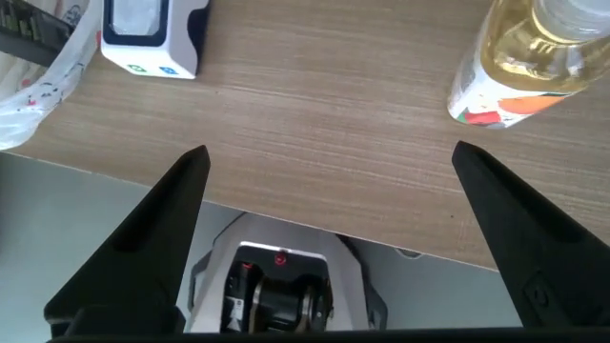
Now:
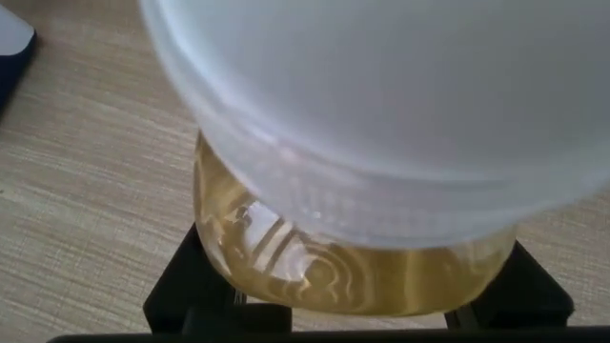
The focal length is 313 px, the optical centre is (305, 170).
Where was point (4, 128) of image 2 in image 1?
[207, 57]
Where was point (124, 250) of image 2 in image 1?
[295, 112]
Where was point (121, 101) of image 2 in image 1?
[271, 27]
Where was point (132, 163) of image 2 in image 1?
[287, 63]
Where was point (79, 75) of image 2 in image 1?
[240, 16]
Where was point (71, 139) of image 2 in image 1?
[247, 56]
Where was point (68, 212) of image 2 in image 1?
[258, 98]
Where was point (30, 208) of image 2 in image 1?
[236, 99]
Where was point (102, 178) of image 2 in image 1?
[272, 75]
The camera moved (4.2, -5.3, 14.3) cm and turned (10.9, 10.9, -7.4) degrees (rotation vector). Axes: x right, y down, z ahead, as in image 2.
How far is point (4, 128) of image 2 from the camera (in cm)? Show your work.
Match in image 1: (207, 57)
Lens distortion: small
With the camera's turn undone = (207, 57) rotated by (-10.9, -10.9, 7.4) degrees = (157, 99)
Parallax in x = 157 - 4 = 153 px
Pixels from centre = 157 - 305 = -148 px
Depth = (focal length · move right - pixels from centre · move ahead) / parallax = (313 · 4.2 - (-148) · 14.3) / 153 = (1314.6 - (-2116.4)) / 153 = 3431 / 153 = 22.4 cm
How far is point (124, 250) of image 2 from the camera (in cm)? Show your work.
Match in image 1: (295, 112)
Lens distortion: small
With the camera's turn undone = (295, 112) rotated by (-10.9, -10.9, 7.4) degrees = (239, 167)
Parallax in x = 239 - 124 = 115 px
Pixels from centre = 239 - 305 = -66 px
Depth = (focal length · move right - pixels from centre · move ahead) / parallax = (313 · 4.2 - (-66) · 14.3) / 115 = (1314.6 - (-943.8)) / 115 = 2258.4 / 115 = 19.6 cm
